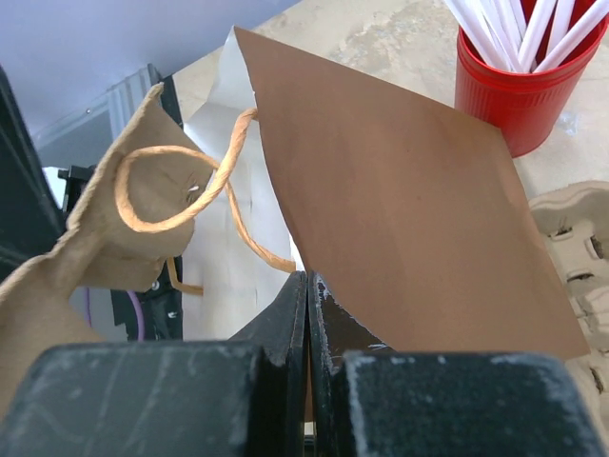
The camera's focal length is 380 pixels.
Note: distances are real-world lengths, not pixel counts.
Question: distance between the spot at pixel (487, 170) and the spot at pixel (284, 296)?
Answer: Between the spot at pixel (487, 170) and the spot at pixel (284, 296), the distance is 27.6 centimeters.

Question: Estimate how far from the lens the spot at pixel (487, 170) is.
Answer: The distance between the lens and the spot at pixel (487, 170) is 32.4 centimeters.

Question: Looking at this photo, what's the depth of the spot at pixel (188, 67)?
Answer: Relative to the camera, the spot at pixel (188, 67) sits at a depth of 61.7 centimeters.

